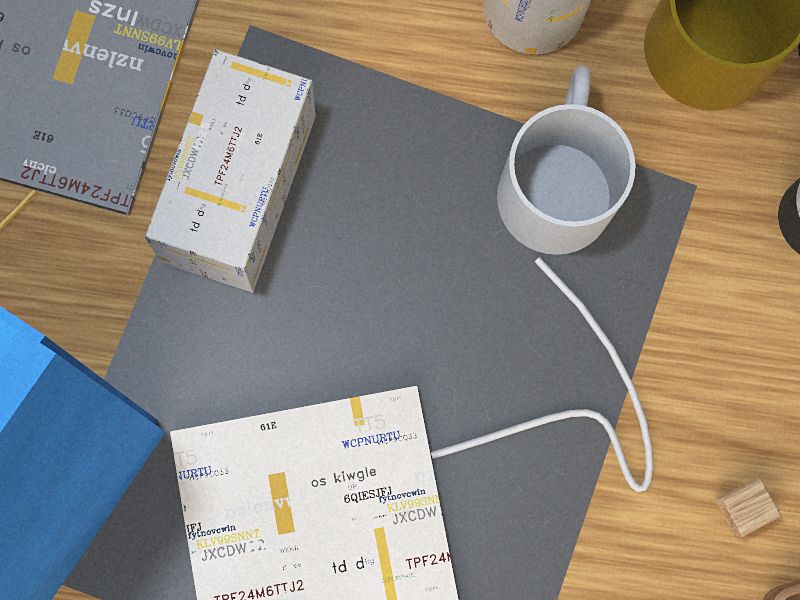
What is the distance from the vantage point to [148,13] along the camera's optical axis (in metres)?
0.940

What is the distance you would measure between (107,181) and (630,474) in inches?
15.09

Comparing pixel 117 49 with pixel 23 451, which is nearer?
pixel 23 451

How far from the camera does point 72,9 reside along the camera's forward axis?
0.939 metres

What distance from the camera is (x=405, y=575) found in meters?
0.873

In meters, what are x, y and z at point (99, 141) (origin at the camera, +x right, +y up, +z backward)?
(-0.195, 0.103, -0.922)

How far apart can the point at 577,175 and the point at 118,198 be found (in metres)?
0.299

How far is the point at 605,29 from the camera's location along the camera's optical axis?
3.138 ft

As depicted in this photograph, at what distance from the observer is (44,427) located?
623 millimetres

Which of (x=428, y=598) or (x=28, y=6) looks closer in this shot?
(x=428, y=598)

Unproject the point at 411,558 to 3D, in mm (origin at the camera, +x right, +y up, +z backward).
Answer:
(7, -159, -875)

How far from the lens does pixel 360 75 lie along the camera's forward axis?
94.5cm

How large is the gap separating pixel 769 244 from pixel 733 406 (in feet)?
0.362

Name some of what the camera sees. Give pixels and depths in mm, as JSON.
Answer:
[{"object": "block", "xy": [748, 507], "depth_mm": 881}, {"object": "box", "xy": [232, 170], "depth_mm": 855}]

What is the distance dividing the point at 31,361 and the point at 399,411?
14.03 inches

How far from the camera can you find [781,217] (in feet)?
3.044

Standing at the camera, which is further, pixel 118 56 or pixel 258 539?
pixel 118 56

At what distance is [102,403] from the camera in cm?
69.6
